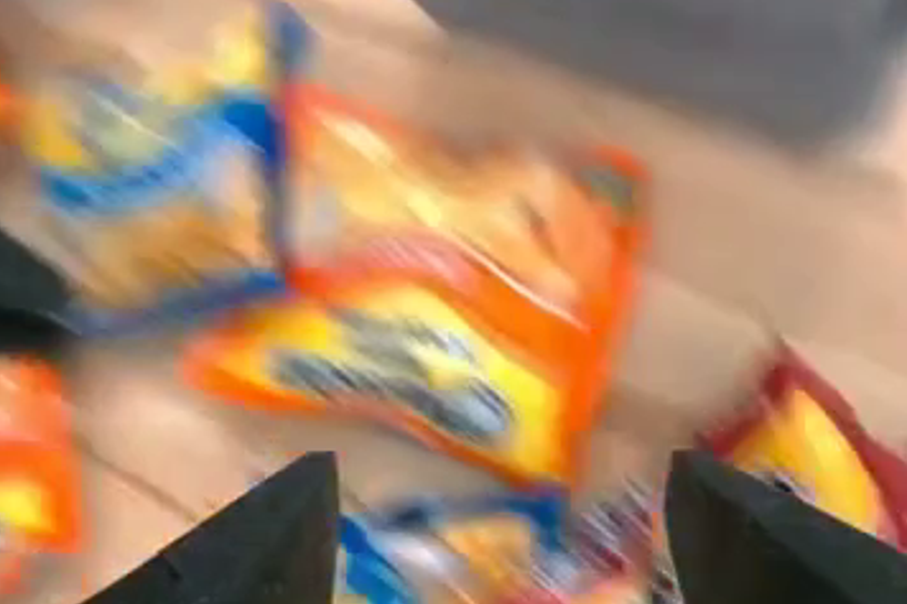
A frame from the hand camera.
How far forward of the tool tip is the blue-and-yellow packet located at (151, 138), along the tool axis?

It's 23.5 centimetres.

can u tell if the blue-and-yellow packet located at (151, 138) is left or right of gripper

Looks like left.

